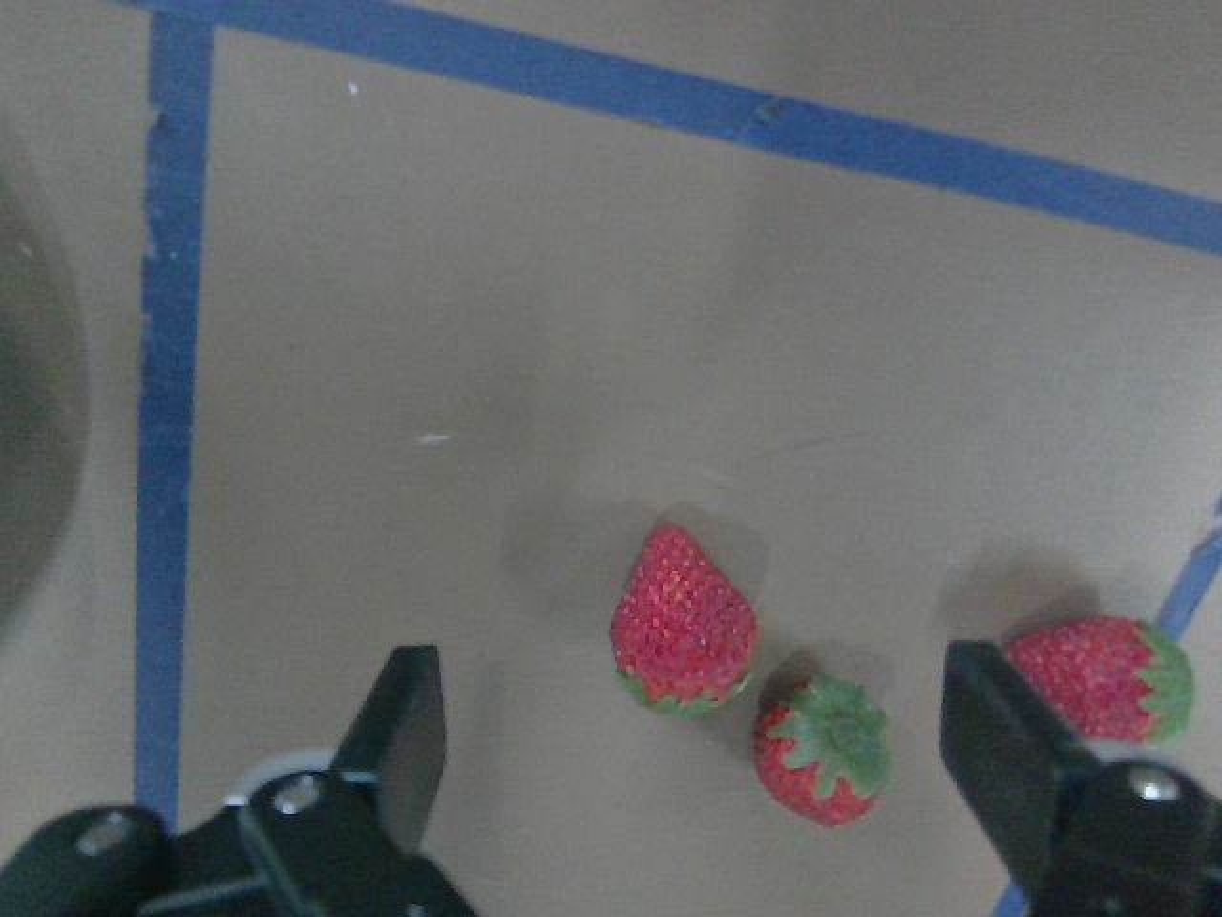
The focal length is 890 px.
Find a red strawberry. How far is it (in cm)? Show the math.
Location: (680, 625)
Edges: (632, 579), (731, 698)
Span in pixels = √((731 - 632)² + (698 - 579)²) = 155 px
Physical span ≈ 3.2 cm
Depth = focal length · physical span / span in pixels = 890 · 3.2 / 155 = 18.4 cm
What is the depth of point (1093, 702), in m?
0.20
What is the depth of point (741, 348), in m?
0.18
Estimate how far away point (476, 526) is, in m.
0.19
